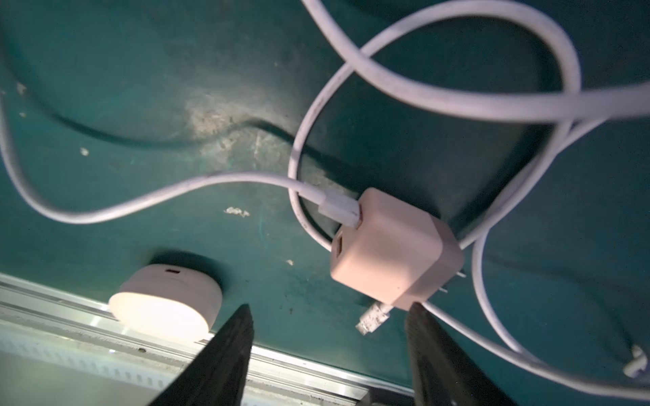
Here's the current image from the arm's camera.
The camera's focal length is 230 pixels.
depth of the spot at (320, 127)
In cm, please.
9.9
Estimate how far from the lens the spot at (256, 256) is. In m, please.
0.140
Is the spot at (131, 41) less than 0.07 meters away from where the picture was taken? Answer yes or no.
no
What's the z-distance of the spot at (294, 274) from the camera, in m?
0.145
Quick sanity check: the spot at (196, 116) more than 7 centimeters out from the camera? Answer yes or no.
yes
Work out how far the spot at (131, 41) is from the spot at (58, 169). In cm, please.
8.7
